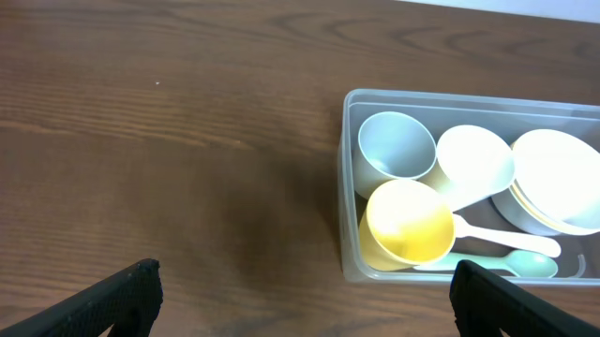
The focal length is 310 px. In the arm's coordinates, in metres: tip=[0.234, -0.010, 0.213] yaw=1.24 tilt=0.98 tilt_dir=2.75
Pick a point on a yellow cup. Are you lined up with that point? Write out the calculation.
Yellow cup: at (407, 233)
Where the gripper would land if lowered straight down: (276, 320)
Offset right in the picture ≈ 0.128 m
Offset up in the picture ≈ 0.080 m
Picture right, in the arm's axes = (cos(yaw), sin(yaw)) = (cos(1.24), sin(1.24)) = (0.325, 0.946)
Picture up, in the arm's axes = (-sin(yaw), cos(yaw)) = (-0.946, 0.325)
Move = offset right · picture right + offset up · picture up = 0.128 · (0.325, 0.946) + 0.080 · (-0.946, 0.325) = (-0.034, 0.147) m
Goal = tip + move = (0.234, -0.010) + (-0.034, 0.147) = (0.200, 0.137) m
Length of the move = √((-0.034)² + 0.147²) = 0.151 m
Lined up (within 0.02 m)? 0.151 ≥ 0.02, so no
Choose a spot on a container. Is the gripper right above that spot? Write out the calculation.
Container: at (509, 116)
Where the gripper would land if lowered straight down: (276, 320)
Offset right in the picture ≈ 0.239 m
Offset up in the picture ≈ 0.196 m
Picture right, in the arm's axes = (cos(yaw), sin(yaw)) = (cos(1.24), sin(1.24)) = (0.325, 0.946)
Picture up, in the arm's axes = (-sin(yaw), cos(yaw)) = (-0.946, 0.325)
Move = offset right · picture right + offset up · picture up = 0.239 · (0.325, 0.946) + 0.196 · (-0.946, 0.325) = (-0.108, 0.290) m
Goal = tip + move = (0.234, -0.010) + (-0.108, 0.290) = (0.126, 0.280) m
Length of the move = √((-0.108)² + 0.290²) = 0.309 m
Lined up (within 0.02 m)? 0.309 ≥ 0.02, so no
